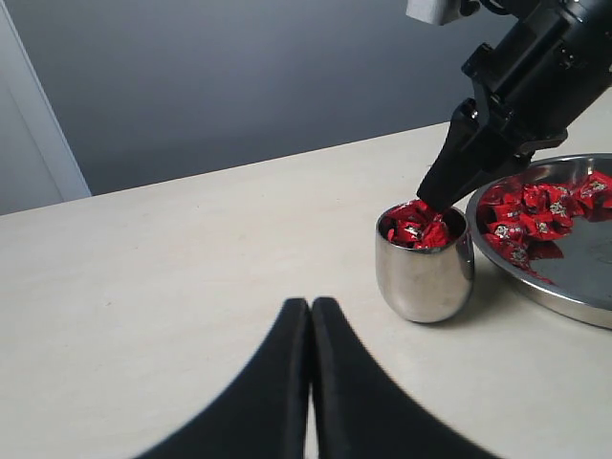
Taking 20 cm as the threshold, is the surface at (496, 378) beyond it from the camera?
Yes.
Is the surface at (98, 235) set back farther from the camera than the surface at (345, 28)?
No.
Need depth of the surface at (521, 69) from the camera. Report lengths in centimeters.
29 cm.
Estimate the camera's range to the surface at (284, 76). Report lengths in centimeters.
92 cm.
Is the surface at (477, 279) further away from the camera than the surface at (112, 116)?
No.
